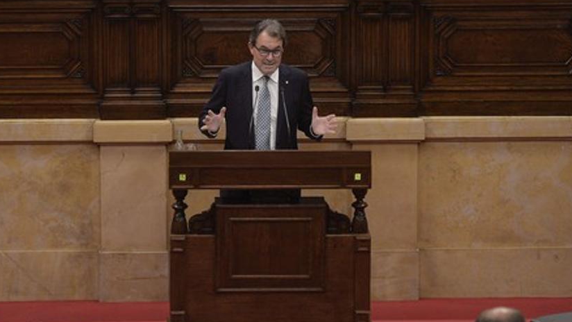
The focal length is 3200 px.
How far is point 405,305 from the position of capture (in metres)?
18.8

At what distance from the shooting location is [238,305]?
1605 centimetres

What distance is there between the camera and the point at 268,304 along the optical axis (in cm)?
1604

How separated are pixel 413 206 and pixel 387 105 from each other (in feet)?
2.01

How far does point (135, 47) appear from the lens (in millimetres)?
18815

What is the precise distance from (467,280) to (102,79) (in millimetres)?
2482

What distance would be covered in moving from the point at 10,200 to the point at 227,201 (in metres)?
2.99

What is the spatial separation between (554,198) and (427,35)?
123cm

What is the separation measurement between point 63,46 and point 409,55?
2049 mm

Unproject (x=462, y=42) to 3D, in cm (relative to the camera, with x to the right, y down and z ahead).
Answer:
(105, -70, 1899)

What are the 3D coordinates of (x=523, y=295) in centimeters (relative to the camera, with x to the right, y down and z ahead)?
(142, 80, 1912)

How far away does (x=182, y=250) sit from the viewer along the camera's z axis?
15945mm

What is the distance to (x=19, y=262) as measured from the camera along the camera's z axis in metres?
18.9

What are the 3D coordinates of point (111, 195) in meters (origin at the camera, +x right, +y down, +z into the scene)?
(-1.02, 0.20, 18.74)

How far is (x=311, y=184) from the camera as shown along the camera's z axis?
15.8 metres

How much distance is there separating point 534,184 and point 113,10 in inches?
106

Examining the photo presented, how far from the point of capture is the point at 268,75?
16.7 meters

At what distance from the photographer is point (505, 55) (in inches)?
748
